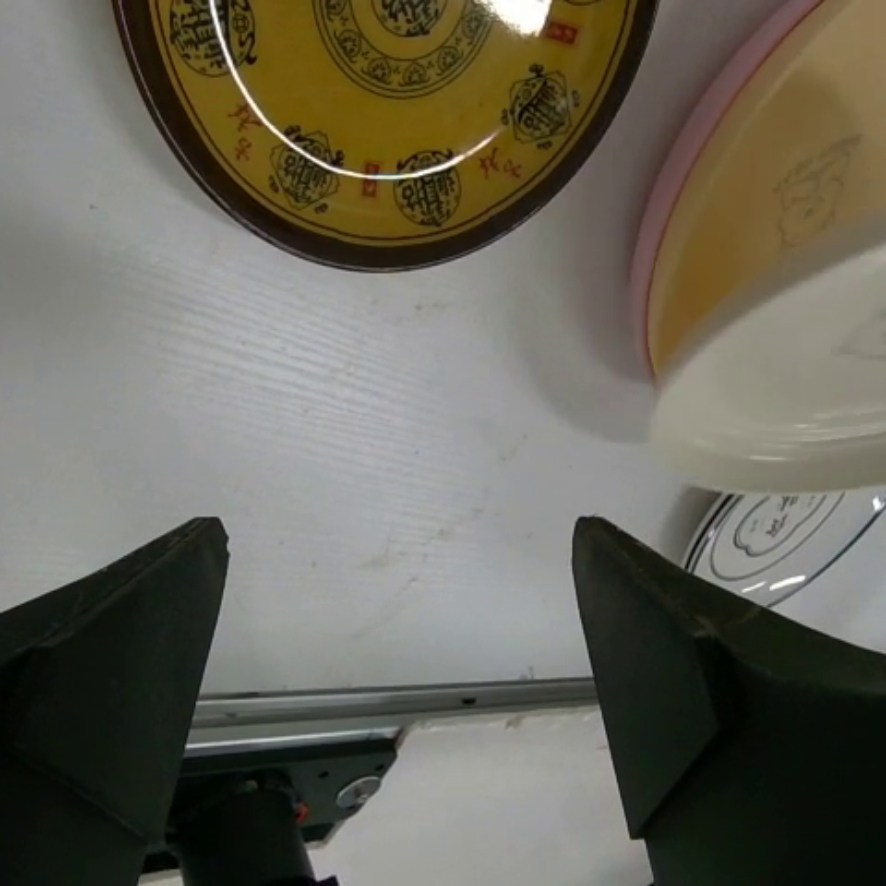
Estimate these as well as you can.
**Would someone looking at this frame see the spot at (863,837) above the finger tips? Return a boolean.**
False.

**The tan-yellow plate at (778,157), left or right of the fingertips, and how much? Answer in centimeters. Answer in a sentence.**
The left-right offset of the tan-yellow plate at (778,157) with respect to the end effector is 13.9 cm right.

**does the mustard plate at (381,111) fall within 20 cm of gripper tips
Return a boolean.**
true

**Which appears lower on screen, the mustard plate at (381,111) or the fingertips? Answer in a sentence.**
The fingertips are lower in the camera image.

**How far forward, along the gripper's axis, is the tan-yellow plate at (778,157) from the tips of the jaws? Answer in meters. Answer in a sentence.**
The forward distance from the fingertips along the tool axis to the tan-yellow plate at (778,157) is 0.171 m.

